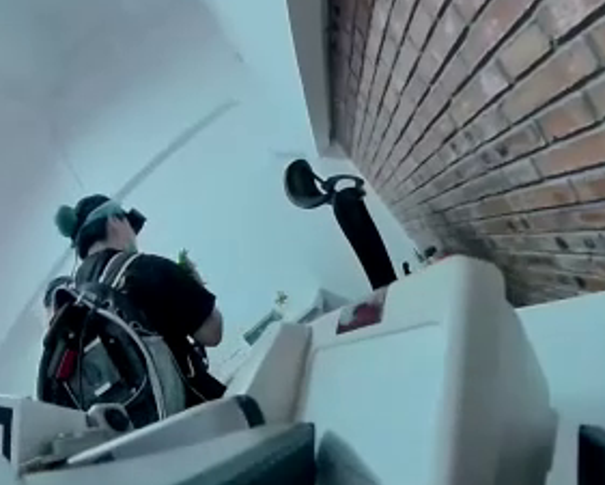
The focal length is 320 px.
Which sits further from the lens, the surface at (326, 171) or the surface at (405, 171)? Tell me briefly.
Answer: My answer is the surface at (326, 171).
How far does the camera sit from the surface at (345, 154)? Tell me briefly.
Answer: I'd estimate 205 centimetres.
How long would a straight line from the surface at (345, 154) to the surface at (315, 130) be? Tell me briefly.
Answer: Roughly 45 centimetres.
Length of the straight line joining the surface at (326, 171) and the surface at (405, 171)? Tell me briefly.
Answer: ~96 centimetres
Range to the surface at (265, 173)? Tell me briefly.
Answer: 222 centimetres, roughly.
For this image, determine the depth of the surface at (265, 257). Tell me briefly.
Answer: About 220 centimetres from the camera.
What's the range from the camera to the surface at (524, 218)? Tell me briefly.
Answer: Close to 60 centimetres.
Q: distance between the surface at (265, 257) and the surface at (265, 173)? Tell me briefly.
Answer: approx 54 centimetres
